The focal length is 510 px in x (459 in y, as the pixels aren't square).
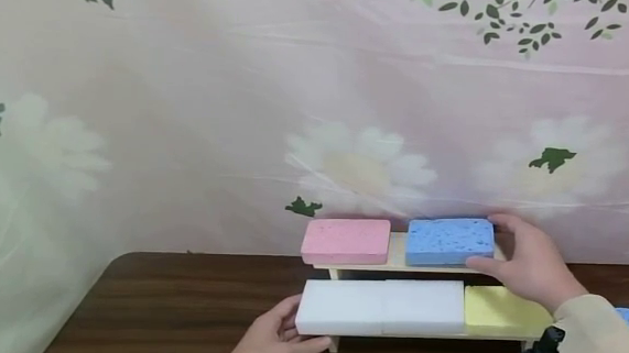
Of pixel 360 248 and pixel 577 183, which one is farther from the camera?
pixel 360 248

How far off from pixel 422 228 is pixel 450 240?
0.042m

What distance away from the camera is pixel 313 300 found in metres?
0.627

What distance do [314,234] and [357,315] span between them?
0.416ft

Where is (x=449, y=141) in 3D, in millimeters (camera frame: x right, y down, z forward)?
(143, -44, 543)

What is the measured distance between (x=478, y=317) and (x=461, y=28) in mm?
363

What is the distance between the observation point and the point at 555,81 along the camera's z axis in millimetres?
463

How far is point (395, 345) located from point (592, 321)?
0.965 ft

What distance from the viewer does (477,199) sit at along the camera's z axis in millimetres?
613

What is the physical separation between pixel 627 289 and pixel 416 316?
13.85 inches

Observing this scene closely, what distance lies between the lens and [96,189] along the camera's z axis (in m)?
0.774

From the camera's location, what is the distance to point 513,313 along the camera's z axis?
0.572 m

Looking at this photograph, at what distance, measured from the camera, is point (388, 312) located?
60.4 cm

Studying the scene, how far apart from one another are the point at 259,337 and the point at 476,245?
27.8 centimetres

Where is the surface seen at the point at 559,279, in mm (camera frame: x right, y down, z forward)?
(249, 118, 479)

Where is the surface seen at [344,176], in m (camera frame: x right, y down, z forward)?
(0.036, 0.000, 0.648)

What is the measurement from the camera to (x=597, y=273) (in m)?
0.714

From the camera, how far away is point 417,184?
617 mm

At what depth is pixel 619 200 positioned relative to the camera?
585 mm
